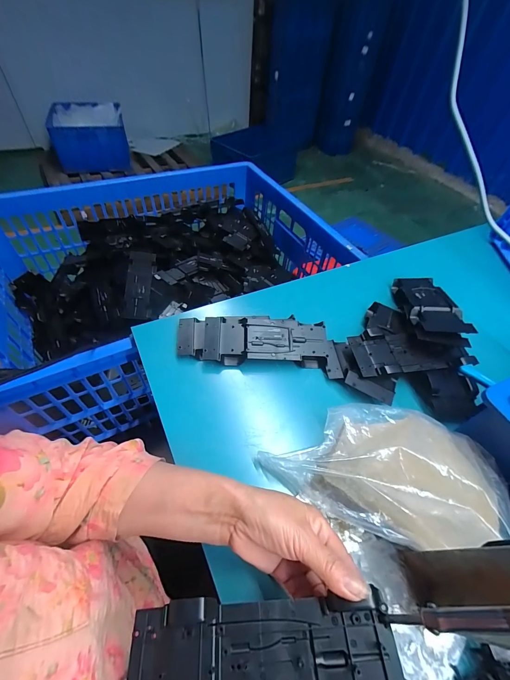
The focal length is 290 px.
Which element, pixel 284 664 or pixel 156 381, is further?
pixel 156 381

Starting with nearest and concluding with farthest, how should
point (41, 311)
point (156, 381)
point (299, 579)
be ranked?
point (299, 579) → point (156, 381) → point (41, 311)

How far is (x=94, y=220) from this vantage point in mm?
846

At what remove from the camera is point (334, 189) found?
2.262 metres

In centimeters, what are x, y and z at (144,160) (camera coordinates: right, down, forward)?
(-86.3, -140.1, 224.9)

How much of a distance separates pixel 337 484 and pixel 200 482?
0.158m

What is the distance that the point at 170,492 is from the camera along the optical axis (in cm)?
27.1

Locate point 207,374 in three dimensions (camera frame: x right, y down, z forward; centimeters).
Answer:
(-7.4, 5.3, 44.5)

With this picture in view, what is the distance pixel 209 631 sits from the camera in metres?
0.220

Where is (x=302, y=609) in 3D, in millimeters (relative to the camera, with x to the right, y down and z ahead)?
(37, 210, 225)

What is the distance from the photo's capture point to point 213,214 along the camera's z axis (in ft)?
3.133

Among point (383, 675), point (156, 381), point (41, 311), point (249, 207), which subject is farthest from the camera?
point (249, 207)

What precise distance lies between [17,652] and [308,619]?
191 millimetres

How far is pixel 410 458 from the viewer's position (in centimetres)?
33.5

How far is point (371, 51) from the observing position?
1.940m

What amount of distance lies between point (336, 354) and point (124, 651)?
416 millimetres

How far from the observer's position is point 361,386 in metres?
0.419

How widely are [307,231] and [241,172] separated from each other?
32.2cm

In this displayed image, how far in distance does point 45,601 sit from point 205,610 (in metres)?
0.114

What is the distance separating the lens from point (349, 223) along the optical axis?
5.149 feet

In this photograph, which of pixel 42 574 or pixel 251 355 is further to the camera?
pixel 251 355

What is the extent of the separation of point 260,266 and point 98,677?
2.731ft

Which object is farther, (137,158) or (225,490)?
(137,158)
